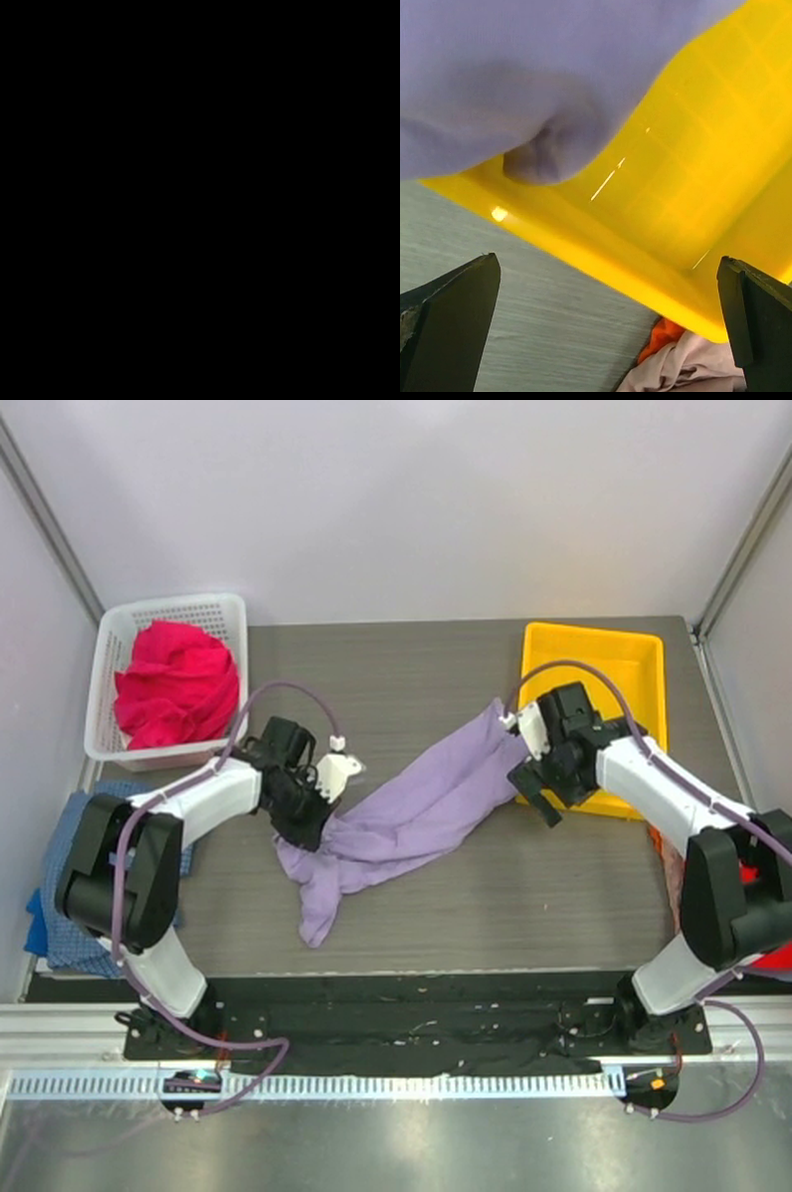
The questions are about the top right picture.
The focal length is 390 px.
Lateral offset, tool tip to the lavender cloth @ [477, 68] (inches)? Tell me briefly. Answer: 1.5 inches to the left.
Compute the depth of the lavender cloth @ [477, 68] in camera coordinates. Report lengths in inches. Tell me briefly. Answer: The camera is 4.4 inches from the lavender cloth @ [477, 68].
